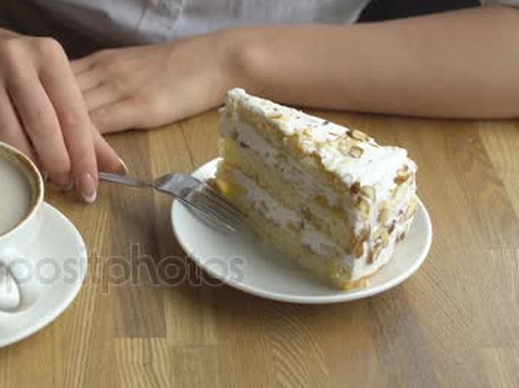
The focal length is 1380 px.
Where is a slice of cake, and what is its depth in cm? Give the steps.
Pixel: (315, 187)
Edge pixels: (221, 122), (395, 245)
Span in pixels = sqrt((395 - 221)**2 + (245 - 122)**2) = 213 px
Actual span ~ 12.4 cm
Depth = focal length * actual span / span in pixels = 1380 * 12.4 / 213 = 80.3 cm
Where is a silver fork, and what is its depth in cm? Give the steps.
Pixel: (190, 197)
Edge pixels: (100, 174), (242, 218)
Span in pixels = sqrt((242 - 100)**2 + (218 - 174)**2) = 149 px
Actual span ~ 9.2 cm
Depth = focal length * actual span / span in pixels = 1380 * 9.2 / 149 = 85.2 cm
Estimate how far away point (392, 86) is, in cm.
95.4
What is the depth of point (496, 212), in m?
0.875
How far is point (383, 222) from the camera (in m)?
0.782
